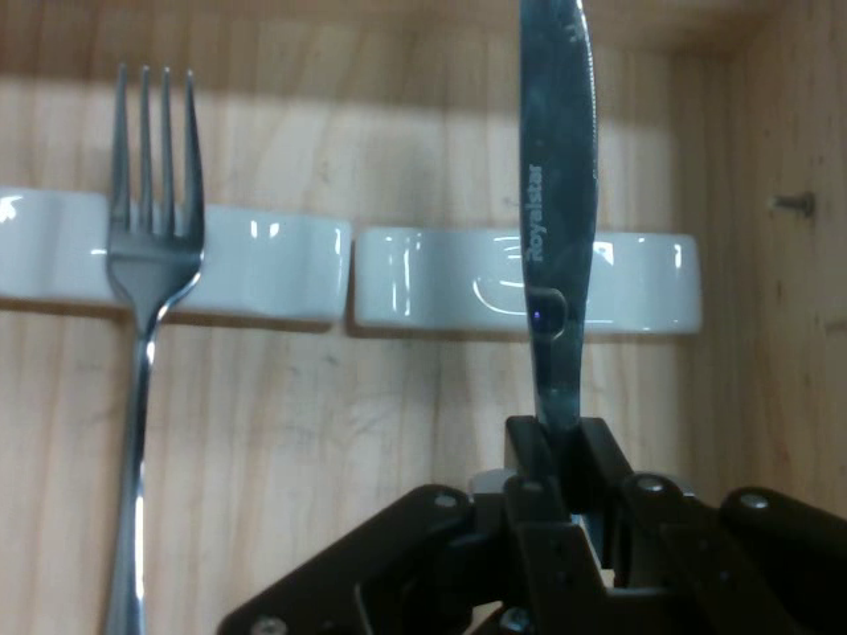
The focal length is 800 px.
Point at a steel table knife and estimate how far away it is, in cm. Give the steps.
Position in the image: (556, 200)
Opposite edges: (520, 228), (594, 228)
Apparent span = 594 - 520 = 74 px
Actual span: about 1.5 cm
Depth = focal length * actual span / apparent span = 800 * 1.5 / 74 = 16.2 cm
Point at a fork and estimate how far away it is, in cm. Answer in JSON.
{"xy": [147, 263], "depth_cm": 24.2}
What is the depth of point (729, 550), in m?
0.109
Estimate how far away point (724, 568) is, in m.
0.105
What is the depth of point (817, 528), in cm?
12.5
